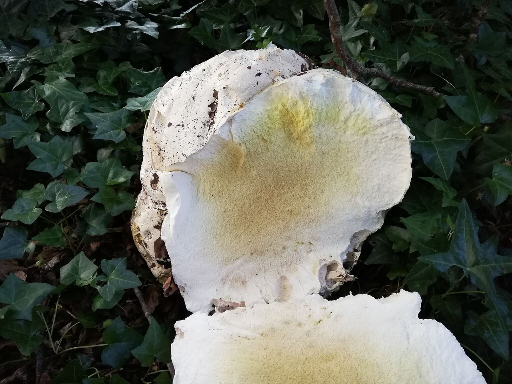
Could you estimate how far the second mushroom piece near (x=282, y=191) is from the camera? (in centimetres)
43.9cm
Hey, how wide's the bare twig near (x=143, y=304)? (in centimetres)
0.6cm
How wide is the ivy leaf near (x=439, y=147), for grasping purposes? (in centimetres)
5.5cm
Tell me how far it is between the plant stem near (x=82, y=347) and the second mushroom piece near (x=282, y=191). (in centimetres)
24.3cm
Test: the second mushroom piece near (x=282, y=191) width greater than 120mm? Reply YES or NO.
YES
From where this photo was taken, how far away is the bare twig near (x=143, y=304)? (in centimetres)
50.2cm
